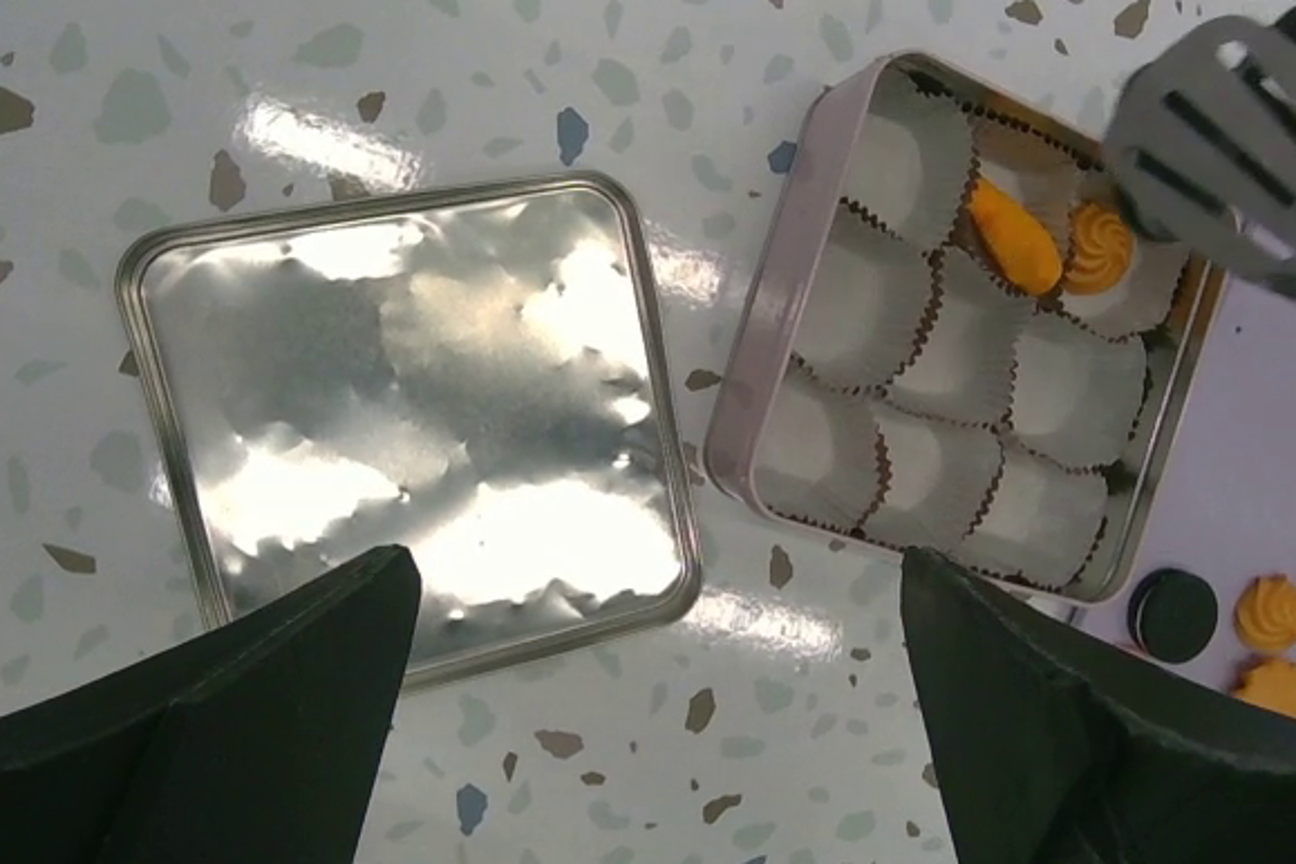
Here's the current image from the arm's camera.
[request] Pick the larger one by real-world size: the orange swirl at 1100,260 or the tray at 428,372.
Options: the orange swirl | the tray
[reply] the tray
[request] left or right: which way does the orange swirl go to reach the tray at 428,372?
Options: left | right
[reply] left
